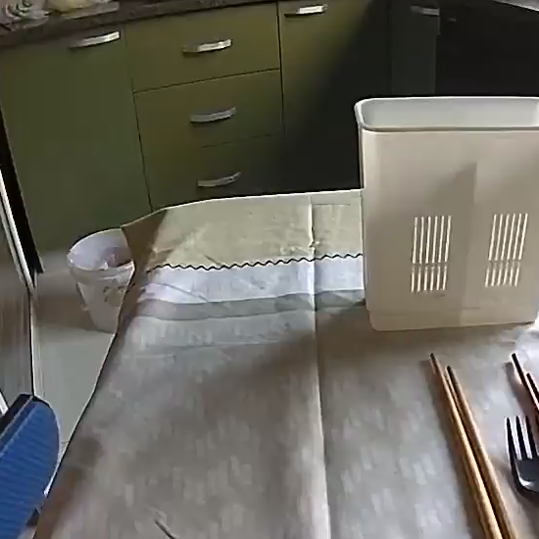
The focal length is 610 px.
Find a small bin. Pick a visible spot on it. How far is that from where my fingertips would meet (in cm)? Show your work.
Where the fingertips would meet: at (305, 392), depth ≈ 13.1 cm
Small bin: at (461, 178), depth ≈ 37.0 cm
Forward = object depth - fingertip depth = 37.0 - 13.1 = 23.9 cm
Right of the fingertips ≈ 9.7 cm
Down from the fingertips ≈ -7.0 cm
Straight-line distance = √(forward² + right² + down²) = √(23.9² + 9.7² + (-7.0)²) = 26.7 cm
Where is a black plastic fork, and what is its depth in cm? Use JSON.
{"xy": [532, 465], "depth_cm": 31.3}
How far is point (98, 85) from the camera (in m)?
1.649
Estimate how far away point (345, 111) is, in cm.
201.1
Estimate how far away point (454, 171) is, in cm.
36.7
